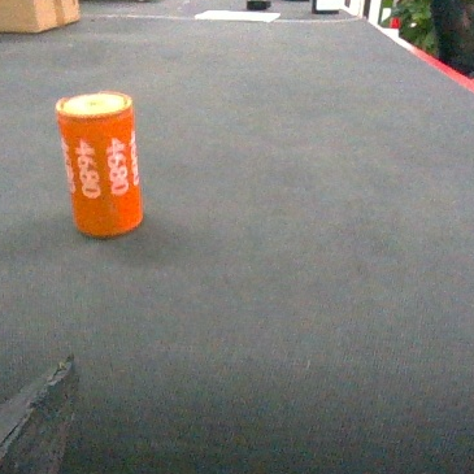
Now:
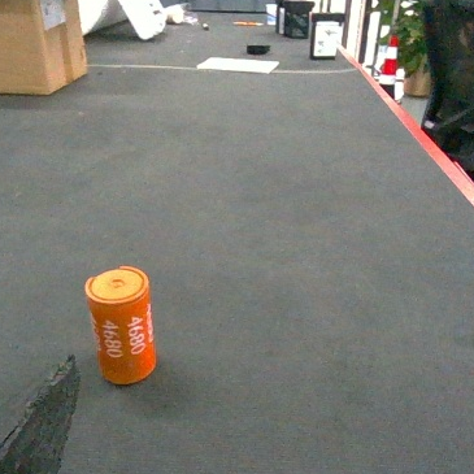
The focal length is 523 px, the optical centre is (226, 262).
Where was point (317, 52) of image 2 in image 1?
[320, 5]
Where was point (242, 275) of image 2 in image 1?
[243, 155]
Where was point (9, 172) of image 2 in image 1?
out of view
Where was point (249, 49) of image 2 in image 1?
[250, 5]
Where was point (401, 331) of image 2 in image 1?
[430, 197]
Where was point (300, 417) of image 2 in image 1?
[316, 263]
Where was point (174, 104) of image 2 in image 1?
[170, 39]
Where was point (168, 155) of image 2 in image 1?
[162, 73]
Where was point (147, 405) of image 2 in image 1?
[130, 253]
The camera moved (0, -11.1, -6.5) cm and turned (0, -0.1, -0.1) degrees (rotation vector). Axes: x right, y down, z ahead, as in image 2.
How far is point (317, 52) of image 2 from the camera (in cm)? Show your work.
Same point in image 1: (320, 5)
Lens distortion: small
Without the rotation = (320, 5) rotated by (0, 0.1, 0.1) degrees = (321, 5)
Disparity in y = 5 - 52 = -47 px
Pixels from centre = 5 - 262 = -257 px
Depth = (focal length * move down - pixels from centre * move ahead) / disparity = (523 * (-11.1) - (-257) * (-6.5)) / (-47) = (-5805.3 - 1670.5) / (-47) = -7475.8 / (-47) = 159.1 cm
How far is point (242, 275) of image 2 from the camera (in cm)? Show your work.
Same point in image 1: (243, 155)
Lens distortion: small
Without the rotation = (243, 155) rotated by (0, 0.1, 0.1) degrees = (244, 155)
Disparity in y = 155 - 275 = -120 px
Pixels from centre = 155 - 262 = -107 px
Depth = (focal length * move down - pixels from centre * move ahead) / disparity = (523 * (-11.1) - (-107) * (-6.5)) / (-120) = (-5805.3 - 695.5) / (-120) = -6500.8 / (-120) = 54.2 cm
